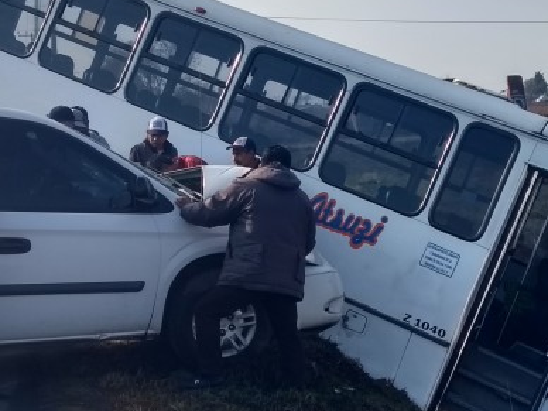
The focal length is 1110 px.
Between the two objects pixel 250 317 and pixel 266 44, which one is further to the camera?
pixel 266 44

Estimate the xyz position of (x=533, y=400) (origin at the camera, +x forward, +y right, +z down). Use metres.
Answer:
(8.51, 2.01, 1.51)

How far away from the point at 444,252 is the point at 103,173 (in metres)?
3.02

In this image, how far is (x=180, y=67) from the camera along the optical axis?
10.6 m

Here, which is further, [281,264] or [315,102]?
[315,102]

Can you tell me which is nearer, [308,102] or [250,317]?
[250,317]

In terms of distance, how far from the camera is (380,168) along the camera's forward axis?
32.0 ft

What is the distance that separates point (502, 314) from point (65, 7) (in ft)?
16.8

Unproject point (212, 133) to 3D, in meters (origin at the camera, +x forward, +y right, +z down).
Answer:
(10.45, -0.58, -0.68)

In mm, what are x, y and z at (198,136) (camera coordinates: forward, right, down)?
(10459, -711, -651)

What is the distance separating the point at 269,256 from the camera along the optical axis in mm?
7688

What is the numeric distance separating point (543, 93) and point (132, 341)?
57224mm

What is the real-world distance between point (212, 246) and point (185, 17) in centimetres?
313

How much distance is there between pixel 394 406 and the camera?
27.3 feet

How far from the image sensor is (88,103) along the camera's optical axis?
35.6ft

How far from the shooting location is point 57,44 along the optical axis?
35.8 ft

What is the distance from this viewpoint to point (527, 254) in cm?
1001

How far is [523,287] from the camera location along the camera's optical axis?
9.61 m

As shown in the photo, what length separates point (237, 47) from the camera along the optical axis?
34.0 ft

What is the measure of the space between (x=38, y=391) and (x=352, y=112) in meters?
3.84

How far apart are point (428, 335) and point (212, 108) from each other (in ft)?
9.95
